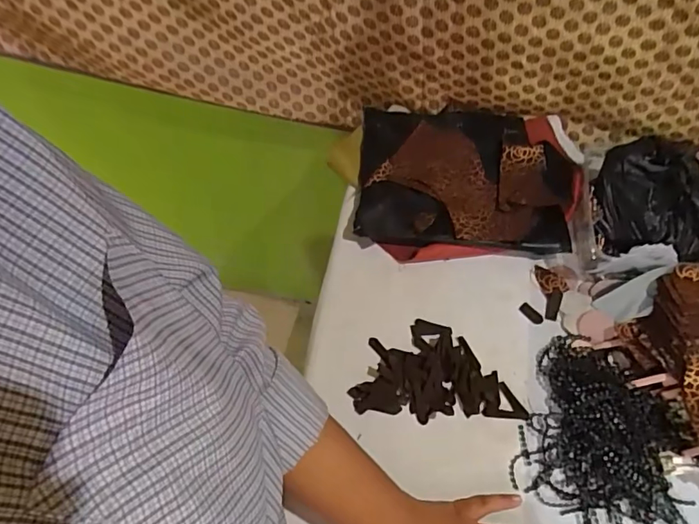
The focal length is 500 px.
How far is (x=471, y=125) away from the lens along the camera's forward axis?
663mm

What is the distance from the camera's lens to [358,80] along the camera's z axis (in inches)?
27.61

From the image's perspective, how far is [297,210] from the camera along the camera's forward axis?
1.075 meters

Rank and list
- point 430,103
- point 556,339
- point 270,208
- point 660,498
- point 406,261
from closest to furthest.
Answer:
point 660,498
point 556,339
point 406,261
point 430,103
point 270,208

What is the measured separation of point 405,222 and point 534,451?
0.271 m

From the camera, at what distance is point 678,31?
51.0cm

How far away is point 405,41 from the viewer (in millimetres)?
602

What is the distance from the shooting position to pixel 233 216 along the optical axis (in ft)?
3.694

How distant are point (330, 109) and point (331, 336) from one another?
0.398 metres

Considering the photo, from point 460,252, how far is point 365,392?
0.192 metres

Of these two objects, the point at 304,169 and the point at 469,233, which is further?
the point at 304,169

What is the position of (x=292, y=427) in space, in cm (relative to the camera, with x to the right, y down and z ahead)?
(-4.0, 11.9, 35.9)

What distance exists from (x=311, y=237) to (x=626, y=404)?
788 mm

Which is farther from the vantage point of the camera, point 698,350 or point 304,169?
point 304,169

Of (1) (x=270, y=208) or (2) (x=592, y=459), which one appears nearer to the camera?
(2) (x=592, y=459)

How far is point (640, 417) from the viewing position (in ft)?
1.488

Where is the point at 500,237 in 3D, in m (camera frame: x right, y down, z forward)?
(0.170, -0.027, 0.550)

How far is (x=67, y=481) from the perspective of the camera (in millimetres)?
157

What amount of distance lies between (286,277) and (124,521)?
110.3cm

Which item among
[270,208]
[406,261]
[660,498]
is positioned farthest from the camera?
[270,208]

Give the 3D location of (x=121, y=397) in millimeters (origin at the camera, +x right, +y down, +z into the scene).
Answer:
(-76, 46, 171)

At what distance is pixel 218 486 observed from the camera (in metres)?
0.200

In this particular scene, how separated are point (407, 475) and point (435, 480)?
26 mm
